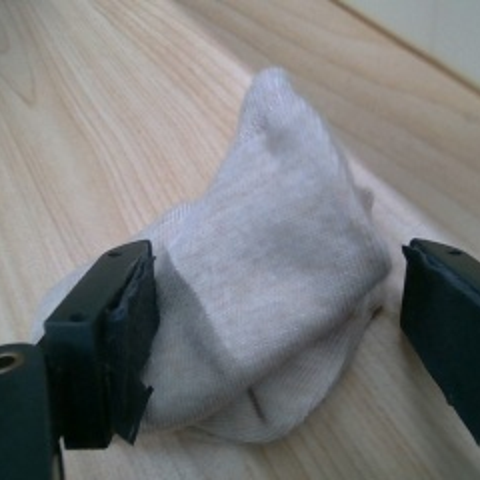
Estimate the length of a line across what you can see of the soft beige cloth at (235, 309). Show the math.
Real size ≈ 6.5 cm
Edges: (144, 430), (345, 164)
Apparent size = √((345 − 144)² + (430 − 164)²) = 333 px
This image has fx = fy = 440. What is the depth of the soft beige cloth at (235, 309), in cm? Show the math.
Depth = focal length × real size / apparent size = 440 × 6.5 / 333 = 8.6 cm
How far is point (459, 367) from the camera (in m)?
0.072
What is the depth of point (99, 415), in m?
0.064
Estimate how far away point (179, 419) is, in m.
0.084
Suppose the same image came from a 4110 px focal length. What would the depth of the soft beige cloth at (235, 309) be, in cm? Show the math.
Depth = focal length × real size / apparent size = 4110 × 6.5 / 333 = 80.2 cm
